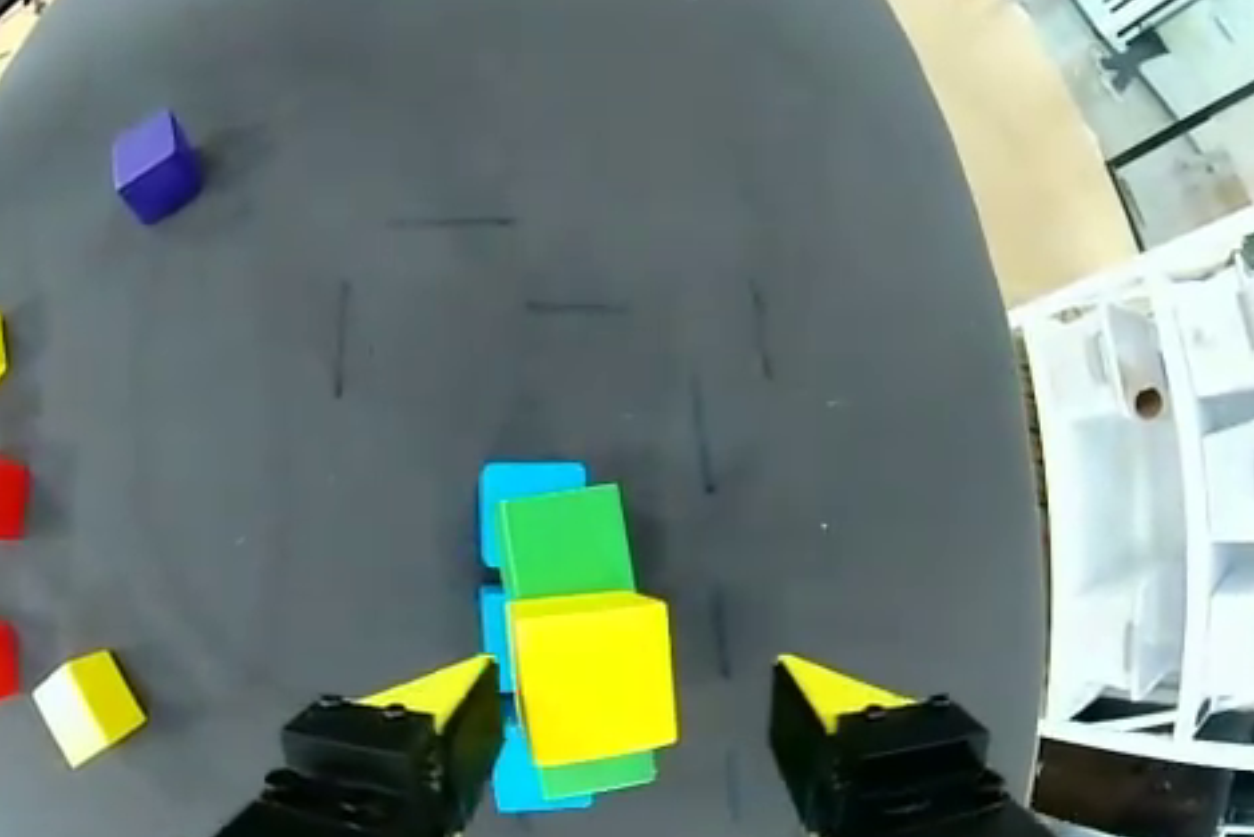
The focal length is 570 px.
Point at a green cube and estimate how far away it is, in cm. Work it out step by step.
Location: (565, 541)
Edges: (503, 547), (623, 536)
Apparent span = √((623 - 503)² + (547 - 536)²) = 121 px
Real span ≈ 2.9 cm
Distance from the camera = focal length × real span / apparent span = 570 × 2.9 / 121 = 13.7 cm
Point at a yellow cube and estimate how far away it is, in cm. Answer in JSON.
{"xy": [594, 675], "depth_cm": 10.1}
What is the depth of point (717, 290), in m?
0.222
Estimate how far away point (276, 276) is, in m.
0.166
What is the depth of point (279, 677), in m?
0.150
